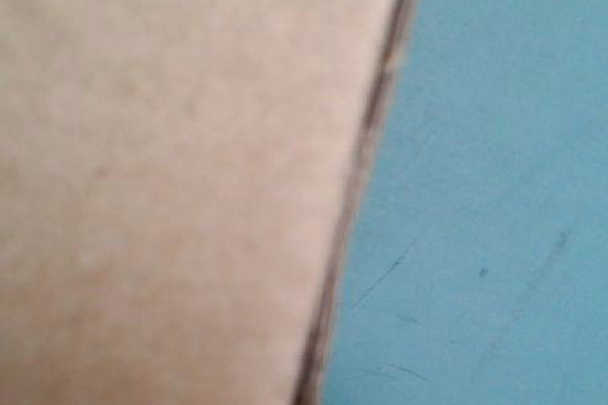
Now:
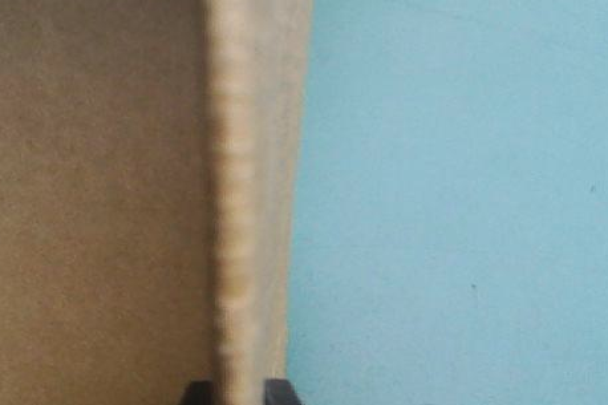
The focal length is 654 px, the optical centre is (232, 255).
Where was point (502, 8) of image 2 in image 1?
out of view
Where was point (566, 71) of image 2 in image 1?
out of view
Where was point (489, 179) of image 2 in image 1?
out of view
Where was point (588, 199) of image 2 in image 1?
out of view
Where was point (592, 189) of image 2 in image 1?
out of view
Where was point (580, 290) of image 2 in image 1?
out of view
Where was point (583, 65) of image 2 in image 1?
out of view
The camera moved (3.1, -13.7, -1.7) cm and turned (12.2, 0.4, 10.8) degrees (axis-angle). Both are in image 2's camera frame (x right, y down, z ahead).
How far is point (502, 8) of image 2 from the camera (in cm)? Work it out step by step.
Same point in image 1: out of view, so can't triangulate
Depth by eye ≈ 39.9 cm
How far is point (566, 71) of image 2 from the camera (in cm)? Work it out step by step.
Same point in image 1: out of view, so can't triangulate
Depth by eye ≈ 38.5 cm
